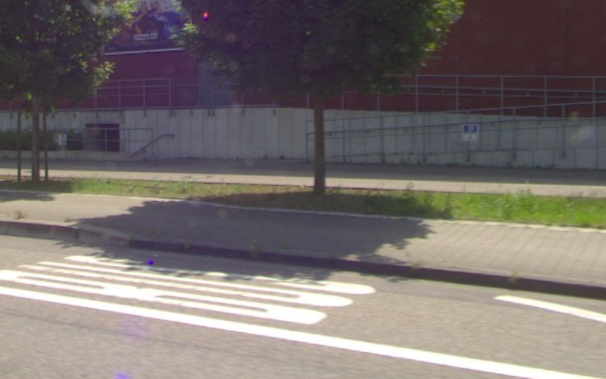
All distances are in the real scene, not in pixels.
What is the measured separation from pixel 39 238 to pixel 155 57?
758 inches

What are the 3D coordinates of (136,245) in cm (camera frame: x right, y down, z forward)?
(-233, 76, 1037)

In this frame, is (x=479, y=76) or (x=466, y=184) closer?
(x=466, y=184)

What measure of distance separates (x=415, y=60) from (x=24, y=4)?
8.67 metres

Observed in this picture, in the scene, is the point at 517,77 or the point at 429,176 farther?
the point at 517,77

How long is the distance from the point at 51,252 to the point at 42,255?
0.87 feet

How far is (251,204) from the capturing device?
45.4 feet

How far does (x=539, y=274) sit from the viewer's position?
8.53m

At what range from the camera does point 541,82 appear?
2401cm

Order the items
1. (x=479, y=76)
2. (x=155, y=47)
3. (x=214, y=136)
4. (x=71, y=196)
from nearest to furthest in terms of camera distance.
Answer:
(x=71, y=196), (x=479, y=76), (x=214, y=136), (x=155, y=47)

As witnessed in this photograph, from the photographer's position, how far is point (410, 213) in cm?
1245

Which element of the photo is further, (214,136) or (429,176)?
(214,136)

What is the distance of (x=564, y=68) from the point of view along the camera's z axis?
77.8 feet

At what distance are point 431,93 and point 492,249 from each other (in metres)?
16.1

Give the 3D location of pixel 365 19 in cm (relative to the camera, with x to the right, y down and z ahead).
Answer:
(103, -278, 1297)

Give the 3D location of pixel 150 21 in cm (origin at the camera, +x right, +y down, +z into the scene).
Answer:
(-607, -642, 2920)

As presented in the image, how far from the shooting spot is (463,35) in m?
24.7

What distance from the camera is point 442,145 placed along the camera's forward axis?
2356cm

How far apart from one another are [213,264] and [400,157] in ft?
45.7

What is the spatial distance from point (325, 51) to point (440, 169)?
906cm

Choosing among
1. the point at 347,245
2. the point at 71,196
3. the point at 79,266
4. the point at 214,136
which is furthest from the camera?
the point at 214,136

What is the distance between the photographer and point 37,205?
518 inches

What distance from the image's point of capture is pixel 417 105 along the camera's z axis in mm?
25502
